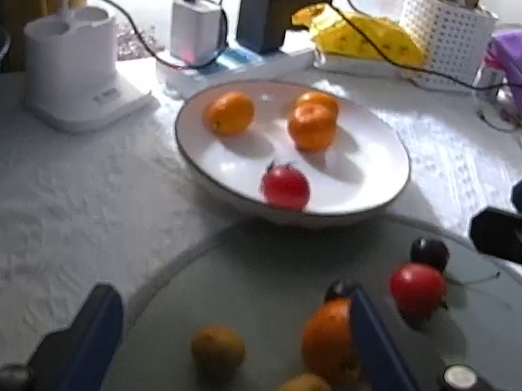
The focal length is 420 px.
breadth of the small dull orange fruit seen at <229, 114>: 1.6 inches.
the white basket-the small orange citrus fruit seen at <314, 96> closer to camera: The small orange citrus fruit.
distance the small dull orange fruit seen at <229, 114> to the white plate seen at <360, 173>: 4.3 inches.
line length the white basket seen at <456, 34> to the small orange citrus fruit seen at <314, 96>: 9.4 inches.
